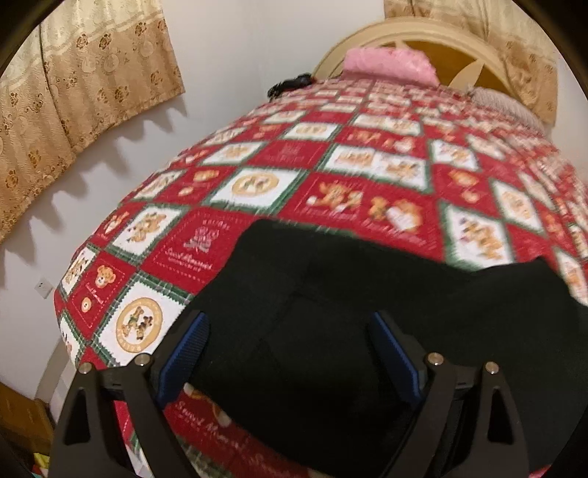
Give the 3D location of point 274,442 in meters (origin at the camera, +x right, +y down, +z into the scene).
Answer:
(-0.007, 0.100, 0.086)

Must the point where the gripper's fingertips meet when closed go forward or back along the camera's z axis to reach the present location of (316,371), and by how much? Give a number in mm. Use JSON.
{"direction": "back", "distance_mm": 27}

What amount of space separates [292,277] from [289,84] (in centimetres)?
156.4

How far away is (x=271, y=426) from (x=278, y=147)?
33.6 centimetres

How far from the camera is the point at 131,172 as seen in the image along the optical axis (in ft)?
2.953

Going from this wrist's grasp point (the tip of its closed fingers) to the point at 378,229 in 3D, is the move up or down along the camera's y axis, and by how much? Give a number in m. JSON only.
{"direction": "up", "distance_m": 0.053}

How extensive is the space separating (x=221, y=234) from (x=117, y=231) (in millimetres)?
172

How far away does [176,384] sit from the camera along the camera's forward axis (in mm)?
67

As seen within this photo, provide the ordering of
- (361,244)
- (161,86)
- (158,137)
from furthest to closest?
(158,137)
(161,86)
(361,244)

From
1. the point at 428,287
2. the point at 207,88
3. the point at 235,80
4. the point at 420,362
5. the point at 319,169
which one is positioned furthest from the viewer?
the point at 235,80

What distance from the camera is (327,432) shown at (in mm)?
84

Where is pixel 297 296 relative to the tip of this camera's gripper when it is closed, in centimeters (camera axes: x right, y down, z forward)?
(0.7, -0.7, 0.6)

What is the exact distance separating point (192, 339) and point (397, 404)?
0.106 m

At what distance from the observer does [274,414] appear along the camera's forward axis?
0.093m

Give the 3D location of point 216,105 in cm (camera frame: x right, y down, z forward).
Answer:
(-48.7, -99.5, 125.5)

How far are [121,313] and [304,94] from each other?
83.9 centimetres

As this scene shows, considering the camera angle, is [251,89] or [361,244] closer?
[361,244]

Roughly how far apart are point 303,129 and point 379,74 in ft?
3.356

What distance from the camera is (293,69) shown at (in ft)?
4.531

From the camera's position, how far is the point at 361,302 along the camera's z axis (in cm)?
12.9

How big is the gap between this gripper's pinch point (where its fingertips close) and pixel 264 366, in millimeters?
36

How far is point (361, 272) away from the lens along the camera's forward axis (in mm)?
141

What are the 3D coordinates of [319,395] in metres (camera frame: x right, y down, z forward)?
(0.016, 0.073, 0.096)

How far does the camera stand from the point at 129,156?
85.9 cm

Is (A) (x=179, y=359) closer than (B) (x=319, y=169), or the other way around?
(A) (x=179, y=359)

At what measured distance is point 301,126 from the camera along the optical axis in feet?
1.236

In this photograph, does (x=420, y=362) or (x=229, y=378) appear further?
(x=229, y=378)
